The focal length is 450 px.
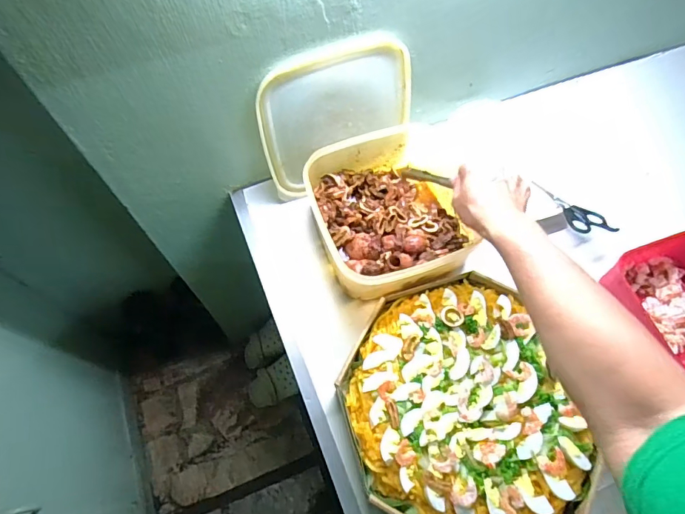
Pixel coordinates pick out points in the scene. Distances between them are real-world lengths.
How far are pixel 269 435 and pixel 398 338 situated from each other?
80.7cm

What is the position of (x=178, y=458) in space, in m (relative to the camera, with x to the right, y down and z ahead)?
(-0.436, 0.535, 1.191)

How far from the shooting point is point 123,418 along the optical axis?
1.130 meters

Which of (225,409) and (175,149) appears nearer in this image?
(175,149)

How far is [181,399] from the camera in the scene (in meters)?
1.250

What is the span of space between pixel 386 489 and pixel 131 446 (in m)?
0.878

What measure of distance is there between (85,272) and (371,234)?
2.497 ft

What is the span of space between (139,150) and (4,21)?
0.193 metres

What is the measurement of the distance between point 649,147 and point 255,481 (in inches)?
50.48

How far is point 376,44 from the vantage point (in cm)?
55.9

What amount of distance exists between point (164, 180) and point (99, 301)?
0.635 metres

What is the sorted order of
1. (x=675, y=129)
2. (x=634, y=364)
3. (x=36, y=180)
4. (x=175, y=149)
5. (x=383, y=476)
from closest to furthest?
(x=634, y=364) < (x=383, y=476) < (x=175, y=149) < (x=36, y=180) < (x=675, y=129)

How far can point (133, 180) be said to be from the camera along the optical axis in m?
0.587

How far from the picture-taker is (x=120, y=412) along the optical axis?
1129 millimetres

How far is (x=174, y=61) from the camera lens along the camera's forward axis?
472 mm

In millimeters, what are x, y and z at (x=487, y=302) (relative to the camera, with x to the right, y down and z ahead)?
(190, 60, 587)

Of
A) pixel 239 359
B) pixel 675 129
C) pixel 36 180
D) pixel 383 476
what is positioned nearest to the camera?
pixel 383 476

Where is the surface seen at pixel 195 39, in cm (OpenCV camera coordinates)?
(-15.2, -22.4, 46.1)

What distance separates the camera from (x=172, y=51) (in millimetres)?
462

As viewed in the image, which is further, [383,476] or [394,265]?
[394,265]

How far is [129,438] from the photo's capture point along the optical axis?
1122 millimetres

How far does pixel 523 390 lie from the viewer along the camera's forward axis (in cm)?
53.0
